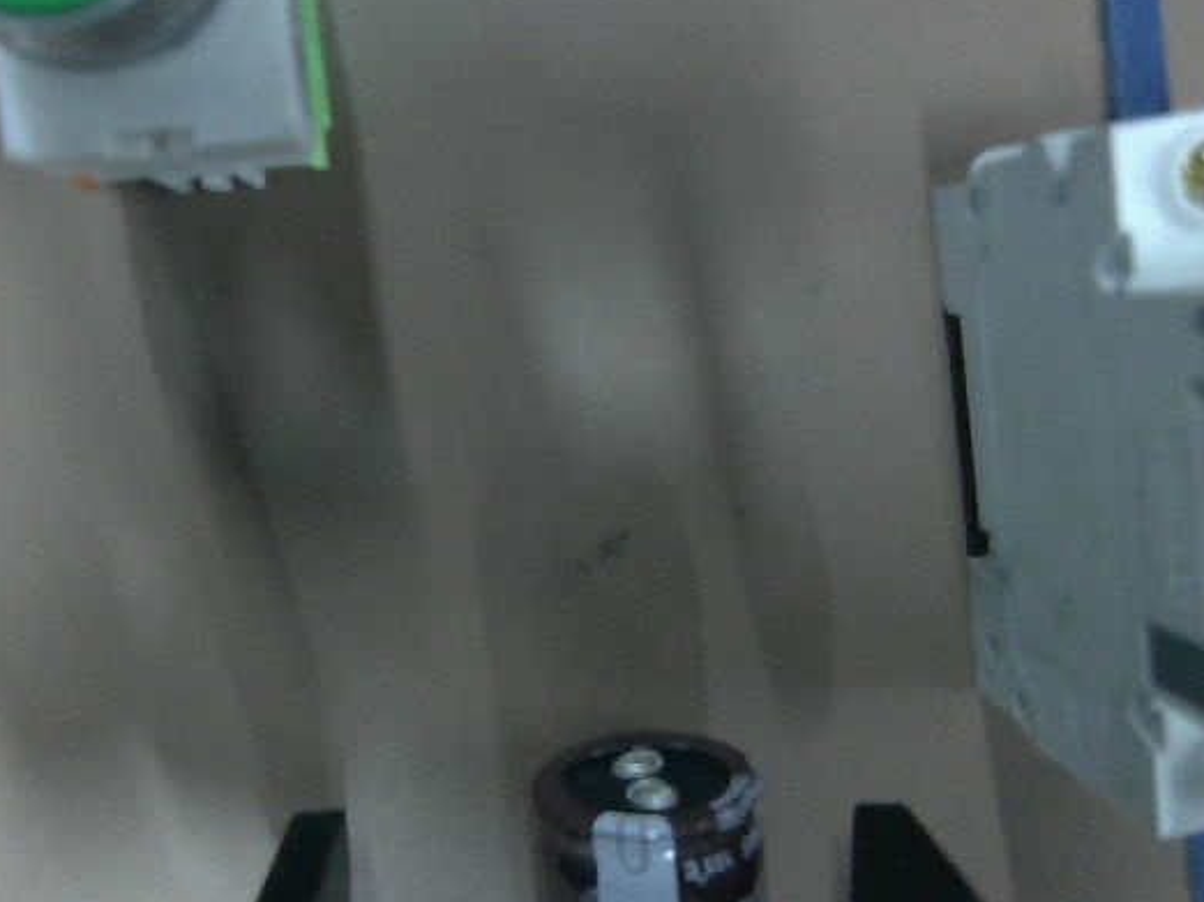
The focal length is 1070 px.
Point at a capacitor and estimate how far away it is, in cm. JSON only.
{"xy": [651, 813], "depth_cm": 13.5}
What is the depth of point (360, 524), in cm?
15.1
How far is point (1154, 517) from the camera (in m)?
0.11
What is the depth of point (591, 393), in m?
0.15
